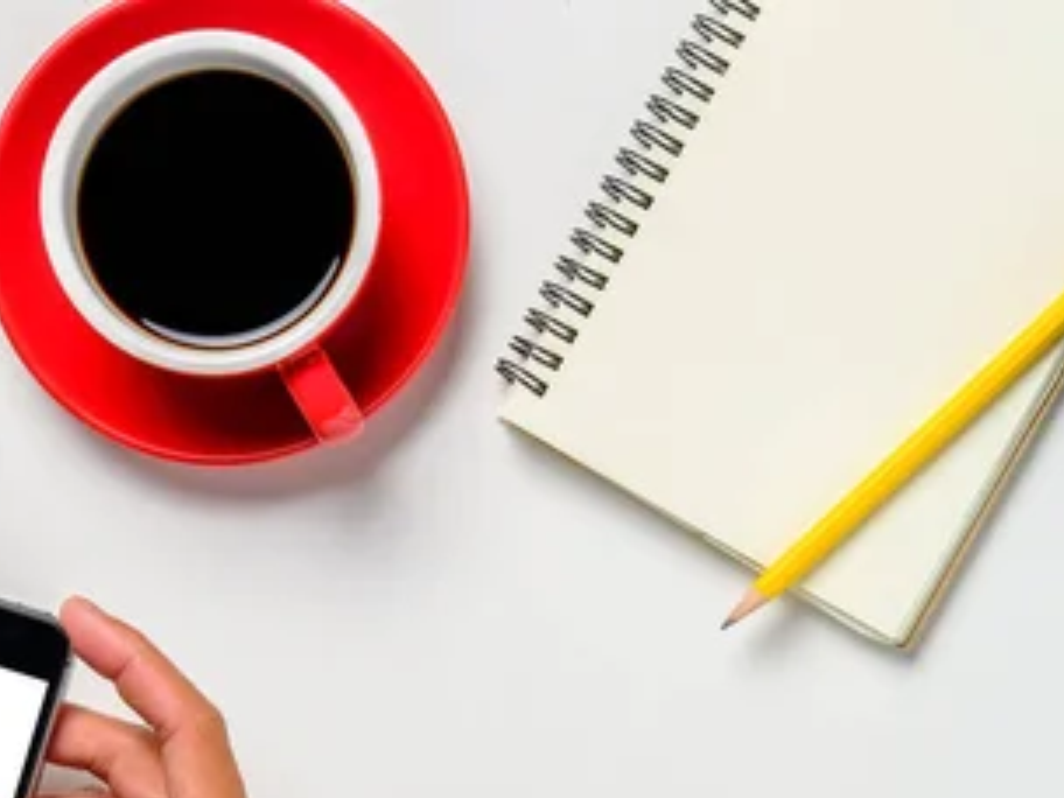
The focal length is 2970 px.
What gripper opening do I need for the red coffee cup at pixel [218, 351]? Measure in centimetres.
It's about 8.8cm across.
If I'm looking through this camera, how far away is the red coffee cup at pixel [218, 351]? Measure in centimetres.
It's 78.7cm away.
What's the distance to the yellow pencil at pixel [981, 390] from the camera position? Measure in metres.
About 0.810m.
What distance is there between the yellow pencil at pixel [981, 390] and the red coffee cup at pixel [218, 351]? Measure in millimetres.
That's roughly 209mm.
